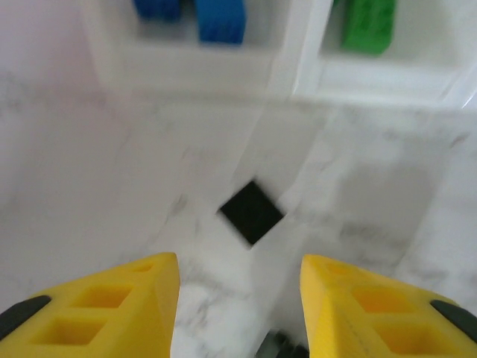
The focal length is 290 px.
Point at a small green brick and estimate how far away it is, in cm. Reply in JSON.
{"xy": [370, 18], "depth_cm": 21.1}
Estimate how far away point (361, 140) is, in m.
0.223
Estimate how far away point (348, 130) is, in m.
0.223
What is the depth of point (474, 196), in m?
0.226
